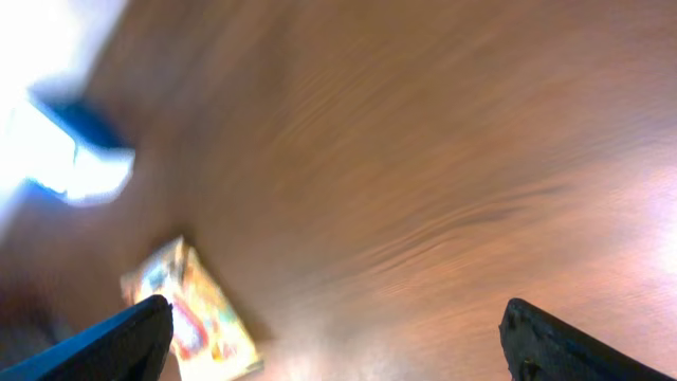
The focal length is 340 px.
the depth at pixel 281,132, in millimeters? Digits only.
367
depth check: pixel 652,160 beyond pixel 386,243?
no
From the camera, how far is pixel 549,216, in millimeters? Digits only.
285
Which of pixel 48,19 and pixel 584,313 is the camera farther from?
pixel 48,19
